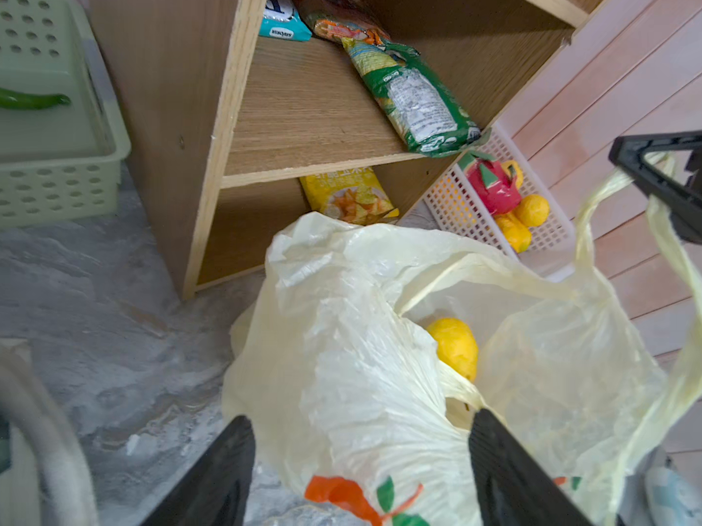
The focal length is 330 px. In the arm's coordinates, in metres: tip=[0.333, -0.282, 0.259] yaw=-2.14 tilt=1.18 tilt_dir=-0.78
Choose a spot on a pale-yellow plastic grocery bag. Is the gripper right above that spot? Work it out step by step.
Pale-yellow plastic grocery bag: at (340, 384)
Where the gripper would land: (221, 487)
Offset right in the picture ≈ 0.023 m
Offset up in the picture ≈ 0.033 m
Picture right, in the arm's axes = (cos(yaw), sin(yaw)) = (cos(-2.14), sin(-2.14)) = (-0.539, -0.842)
Picture up, in the arm's axes = (-sin(yaw), cos(yaw)) = (0.842, -0.539)
Move = offset right * picture right + offset up * picture up = 0.023 * (-0.539, -0.842) + 0.033 * (0.842, -0.539) = (0.015, -0.037) m
Target = tip + move = (0.333, -0.282) + (0.015, -0.037) = (0.348, -0.319) m
Length of the move = sqrt(0.015^2 + (-0.037)^2) = 0.040 m
Lined up (within 0.02 m)? 0.040 >= 0.02, so no
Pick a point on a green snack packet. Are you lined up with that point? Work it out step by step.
Green snack packet: at (435, 126)
Where the gripper would land: (221, 487)
Offset right in the picture ≈ 0.100 m
Offset up in the picture ≈ 0.249 m
Picture right, in the arm's axes = (cos(yaw), sin(yaw)) = (cos(-2.14), sin(-2.14)) = (-0.539, -0.842)
Picture up, in the arm's axes = (-sin(yaw), cos(yaw)) = (0.842, -0.539)
Move = offset right * picture right + offset up * picture up = 0.100 * (-0.539, -0.842) + 0.249 * (0.842, -0.539) = (0.156, -0.218) m
Target = tip + move = (0.333, -0.282) + (0.156, -0.218) = (0.489, -0.500) m
Length of the move = sqrt(0.156^2 + (-0.218)^2) = 0.268 m
Lined up (within 0.02 m)? 0.268 >= 0.02, so no
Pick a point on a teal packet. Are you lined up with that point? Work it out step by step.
Teal packet: at (281, 24)
Where the gripper would land: (221, 487)
Offset right in the picture ≈ -0.053 m (measured in the arm's xy plane; from this camera angle, the point appears right of the landing spot)
Offset up in the picture ≈ 0.306 m
Picture right, in the arm's axes = (cos(yaw), sin(yaw)) = (cos(-2.14), sin(-2.14)) = (-0.539, -0.842)
Picture up, in the arm's axes = (-sin(yaw), cos(yaw)) = (0.842, -0.539)
Move = offset right * picture right + offset up * picture up = -0.053 * (-0.539, -0.842) + 0.306 * (0.842, -0.539) = (0.286, -0.120) m
Target = tip + move = (0.333, -0.282) + (0.286, -0.120) = (0.619, -0.402) m
Length of the move = sqrt(0.286^2 + (-0.120)^2) = 0.310 m
Lined up (within 0.02 m)? 0.310 >= 0.02, so no
